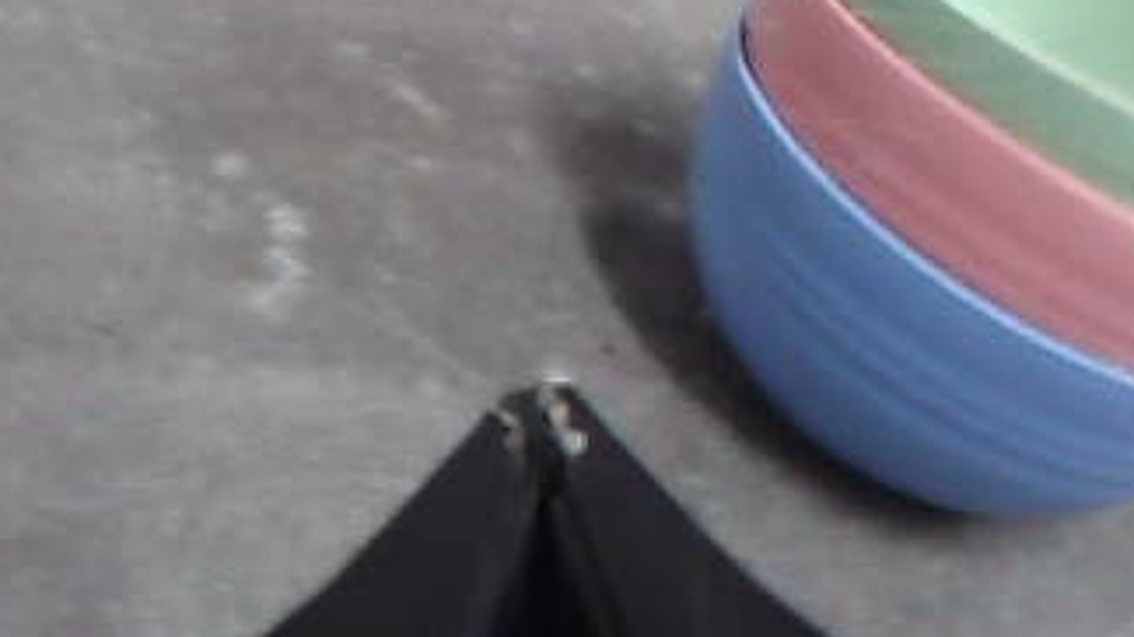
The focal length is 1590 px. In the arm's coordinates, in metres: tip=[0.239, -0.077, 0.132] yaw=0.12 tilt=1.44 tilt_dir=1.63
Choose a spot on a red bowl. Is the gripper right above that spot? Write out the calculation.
Red bowl: pixel (1006, 211)
Going straight down, the gripper lands: below the picture
Error right in the picture: about 0.105 m
Error up in the picture: about 0.144 m
Picture right, in the arm's axes = (cos(yaw), sin(yaw)) = (cos(0.12), sin(0.12)) = (0.993, 0.120)
Picture up, in the arm's axes = (-sin(yaw), cos(yaw)) = (-0.120, 0.993)
Move = error right * picture right + error up * picture up = 0.105 * (0.993, 0.120) + 0.144 * (-0.120, 0.993) = (0.087, 0.156) m
New position = tip + move = (0.239, -0.077) + (0.087, 0.156) = (0.326, 0.079) m
Length of the move = sqrt(0.087^2 + 0.156^2) = 0.179 m
Lined up (within 0.02 m)? 0.179 >= 0.02, so no
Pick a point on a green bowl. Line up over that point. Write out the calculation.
Green bowl: pixel (1128, 57)
Going straight down, the gripper lands: below the picture
Error right in the picture: about 0.181 m
Error up in the picture: about 0.271 m
Picture right, in the arm's axes = (cos(yaw), sin(yaw)) = (cos(0.12), sin(0.12)) = (0.993, 0.120)
Picture up, in the arm's axes = (-sin(yaw), cos(yaw)) = (-0.120, 0.993)
Move = error right * picture right + error up * picture up = 0.181 * (0.993, 0.120) + 0.271 * (-0.120, 0.993) = (0.147, 0.291) m
New position = tip + move = (0.239, -0.077) + (0.147, 0.291) = (0.386, 0.214) m
Length of the move = sqrt(0.147^2 + 0.291^2) = 0.326 m
Already lined up (within 0.02 m)? 0.326 >= 0.02, so no
